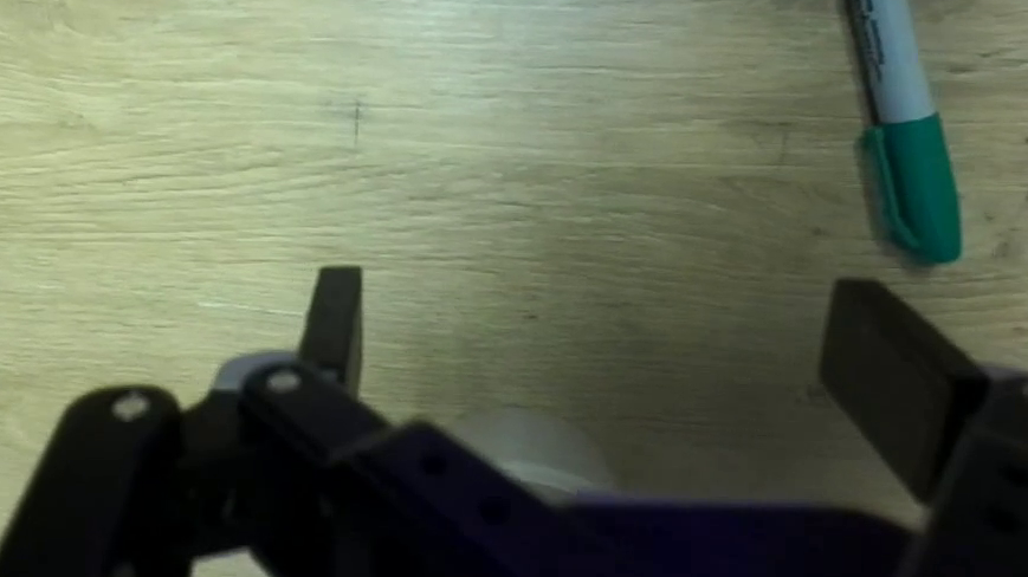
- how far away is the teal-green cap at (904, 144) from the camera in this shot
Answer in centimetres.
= 28.0
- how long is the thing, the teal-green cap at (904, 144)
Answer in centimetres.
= 4.9
